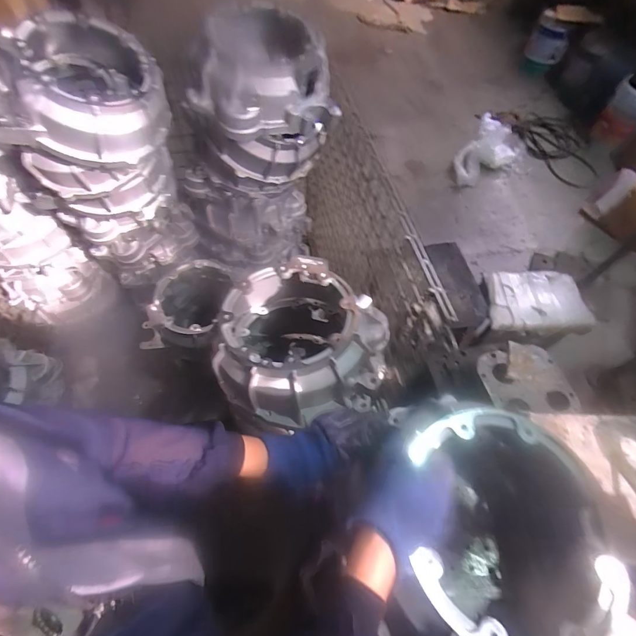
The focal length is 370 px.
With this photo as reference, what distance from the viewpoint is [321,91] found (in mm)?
858

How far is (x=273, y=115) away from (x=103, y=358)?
108.4 cm

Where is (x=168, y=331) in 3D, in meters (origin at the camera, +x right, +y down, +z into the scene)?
(-0.429, 0.040, 1.028)

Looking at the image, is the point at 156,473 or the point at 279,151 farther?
the point at 279,151

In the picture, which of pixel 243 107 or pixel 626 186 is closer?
pixel 243 107

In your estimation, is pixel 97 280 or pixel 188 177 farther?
pixel 97 280

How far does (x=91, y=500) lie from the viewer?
0.251 meters

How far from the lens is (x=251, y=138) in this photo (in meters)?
0.843

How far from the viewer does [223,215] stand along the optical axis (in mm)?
1124

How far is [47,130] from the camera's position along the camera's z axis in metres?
0.738

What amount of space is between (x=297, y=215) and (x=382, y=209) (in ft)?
1.833

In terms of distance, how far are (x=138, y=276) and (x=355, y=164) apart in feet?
2.854

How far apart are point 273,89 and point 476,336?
1040mm

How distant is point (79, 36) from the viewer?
0.810 metres

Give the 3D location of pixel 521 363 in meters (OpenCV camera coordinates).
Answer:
(0.558, 0.127, 1.041)

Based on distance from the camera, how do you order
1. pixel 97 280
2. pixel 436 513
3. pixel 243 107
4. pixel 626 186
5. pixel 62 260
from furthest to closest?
1. pixel 626 186
2. pixel 97 280
3. pixel 62 260
4. pixel 243 107
5. pixel 436 513

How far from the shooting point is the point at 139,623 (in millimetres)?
211

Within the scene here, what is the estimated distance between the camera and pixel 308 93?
854mm

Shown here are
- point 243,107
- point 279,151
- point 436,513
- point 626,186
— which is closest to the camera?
point 436,513

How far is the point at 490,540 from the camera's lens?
527mm

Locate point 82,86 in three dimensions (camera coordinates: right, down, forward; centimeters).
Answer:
(-58.2, -56.7, 89.2)

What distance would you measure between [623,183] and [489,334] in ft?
3.775

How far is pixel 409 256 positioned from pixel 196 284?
803 millimetres
